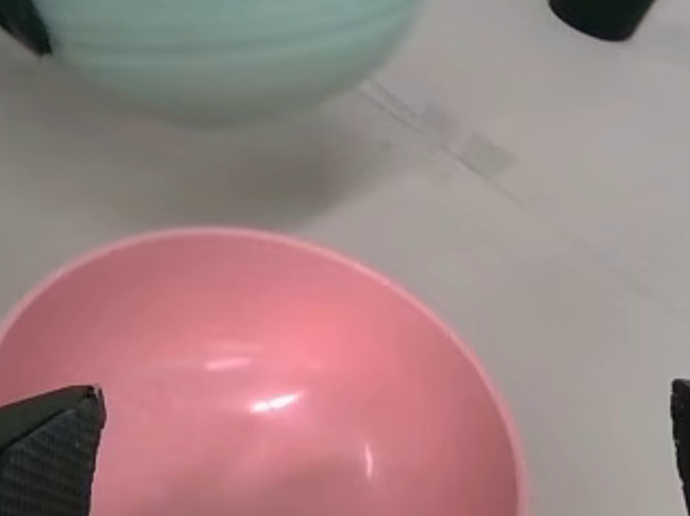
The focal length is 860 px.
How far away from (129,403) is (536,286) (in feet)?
0.60

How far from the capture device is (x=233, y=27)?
24.6cm

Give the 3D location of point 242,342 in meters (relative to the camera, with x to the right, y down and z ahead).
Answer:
(-0.031, 0.026, 0.259)

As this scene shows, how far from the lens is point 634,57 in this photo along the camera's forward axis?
21.43 inches

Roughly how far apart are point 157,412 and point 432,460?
0.262 feet

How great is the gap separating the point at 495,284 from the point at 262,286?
123 millimetres

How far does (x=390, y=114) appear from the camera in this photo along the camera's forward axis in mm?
418

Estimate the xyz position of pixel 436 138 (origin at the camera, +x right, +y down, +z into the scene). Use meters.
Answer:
(0.043, -0.056, 0.414)

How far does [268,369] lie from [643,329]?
0.566 feet

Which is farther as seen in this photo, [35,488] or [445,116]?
[445,116]

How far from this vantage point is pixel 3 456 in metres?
0.07

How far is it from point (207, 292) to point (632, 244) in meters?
0.23

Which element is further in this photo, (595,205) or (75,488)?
(595,205)

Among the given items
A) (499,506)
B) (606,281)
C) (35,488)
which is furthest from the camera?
(606,281)

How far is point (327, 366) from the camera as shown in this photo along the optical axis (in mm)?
264

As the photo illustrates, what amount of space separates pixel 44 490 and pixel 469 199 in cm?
32.1

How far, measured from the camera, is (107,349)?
239mm

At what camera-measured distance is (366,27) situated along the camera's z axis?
0.27 meters

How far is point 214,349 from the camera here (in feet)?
0.84

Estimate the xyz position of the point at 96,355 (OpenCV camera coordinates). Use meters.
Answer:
(-0.070, 0.028, 0.237)

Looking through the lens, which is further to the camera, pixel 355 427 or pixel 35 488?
pixel 355 427

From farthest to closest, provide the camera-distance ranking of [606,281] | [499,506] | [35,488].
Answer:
[606,281]
[499,506]
[35,488]

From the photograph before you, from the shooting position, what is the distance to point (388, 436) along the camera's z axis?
25.6 centimetres
